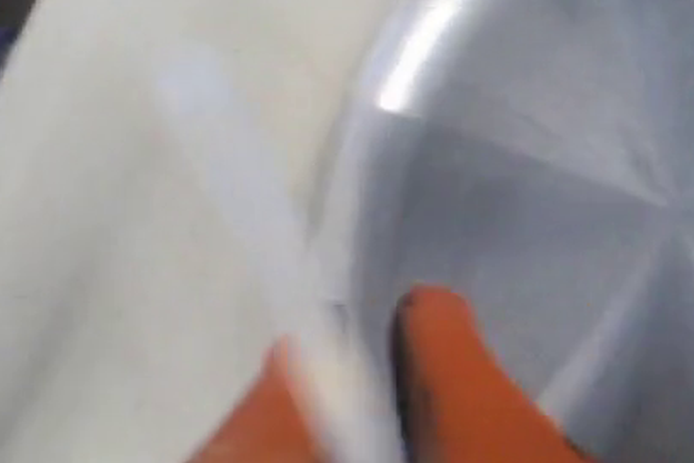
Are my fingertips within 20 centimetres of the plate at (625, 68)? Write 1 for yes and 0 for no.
1
